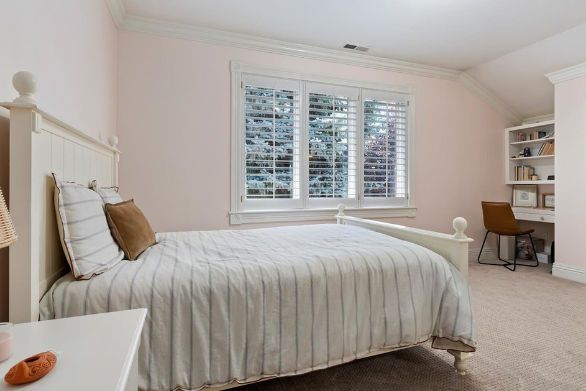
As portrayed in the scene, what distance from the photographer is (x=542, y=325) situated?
90.7 inches

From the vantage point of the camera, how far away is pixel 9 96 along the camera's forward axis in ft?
3.94

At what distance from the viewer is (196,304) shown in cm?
123

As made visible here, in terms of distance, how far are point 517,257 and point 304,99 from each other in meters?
3.96

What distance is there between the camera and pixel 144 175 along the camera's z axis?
2.97 metres

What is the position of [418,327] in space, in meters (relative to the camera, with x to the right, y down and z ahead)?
(0.64, 0.67, 1.55)

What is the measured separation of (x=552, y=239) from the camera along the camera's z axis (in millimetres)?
4409

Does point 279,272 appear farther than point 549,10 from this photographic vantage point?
No

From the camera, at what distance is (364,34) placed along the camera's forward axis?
10.7 feet

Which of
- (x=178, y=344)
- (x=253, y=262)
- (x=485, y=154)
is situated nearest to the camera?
(x=178, y=344)

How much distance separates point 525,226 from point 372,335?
4605 mm

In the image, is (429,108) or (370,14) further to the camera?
(429,108)

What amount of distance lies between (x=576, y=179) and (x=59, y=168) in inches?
187

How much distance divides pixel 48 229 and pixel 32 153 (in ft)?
1.06

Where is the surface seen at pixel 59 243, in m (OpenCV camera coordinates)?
(-1.02, 0.21, 1.38)

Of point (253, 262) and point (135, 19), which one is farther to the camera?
point (135, 19)

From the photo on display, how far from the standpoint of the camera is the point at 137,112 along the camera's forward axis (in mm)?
2968

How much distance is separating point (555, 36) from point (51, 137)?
4.43m

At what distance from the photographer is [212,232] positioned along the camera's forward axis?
8.04ft

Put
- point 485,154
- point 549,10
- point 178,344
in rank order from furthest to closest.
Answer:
point 485,154
point 549,10
point 178,344

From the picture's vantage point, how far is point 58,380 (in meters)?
0.66

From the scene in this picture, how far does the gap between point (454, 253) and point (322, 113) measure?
2.34m

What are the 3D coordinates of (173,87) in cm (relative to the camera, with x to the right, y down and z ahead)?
(-117, -105, 307)
